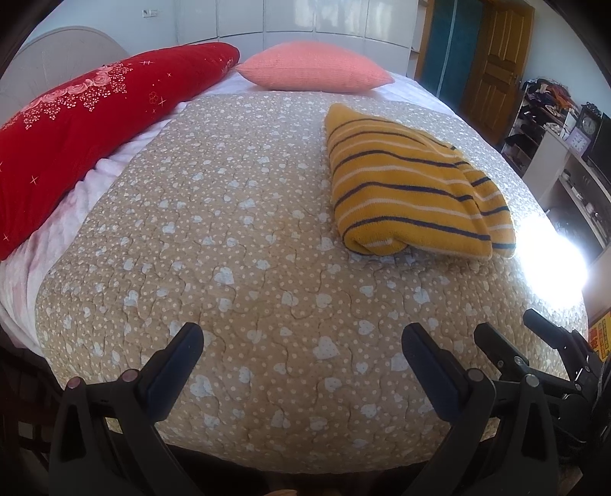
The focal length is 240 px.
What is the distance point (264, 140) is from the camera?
34.7 cm

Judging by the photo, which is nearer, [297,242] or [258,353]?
[258,353]

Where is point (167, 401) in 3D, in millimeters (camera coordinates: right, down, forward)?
(-50, 55, 64)

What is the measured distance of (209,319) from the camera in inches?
6.63

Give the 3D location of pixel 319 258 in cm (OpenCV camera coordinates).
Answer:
(1.5, 0.2, 20.8)

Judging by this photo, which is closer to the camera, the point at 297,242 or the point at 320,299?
the point at 320,299

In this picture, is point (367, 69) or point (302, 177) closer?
point (302, 177)

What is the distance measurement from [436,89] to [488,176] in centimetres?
304.1

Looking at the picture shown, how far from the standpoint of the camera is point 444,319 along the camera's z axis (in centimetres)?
17.4

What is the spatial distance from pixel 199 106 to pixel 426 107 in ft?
2.216

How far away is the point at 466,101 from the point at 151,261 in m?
3.553

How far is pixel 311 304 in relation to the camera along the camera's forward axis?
182 mm

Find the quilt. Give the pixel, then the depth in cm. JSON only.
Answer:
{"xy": [237, 229], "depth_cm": 22.8}

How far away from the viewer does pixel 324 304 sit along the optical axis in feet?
0.596

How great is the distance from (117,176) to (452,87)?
357.0 cm

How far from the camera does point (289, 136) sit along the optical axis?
354 millimetres

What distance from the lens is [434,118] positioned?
0.490 m

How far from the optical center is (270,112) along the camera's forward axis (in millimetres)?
439
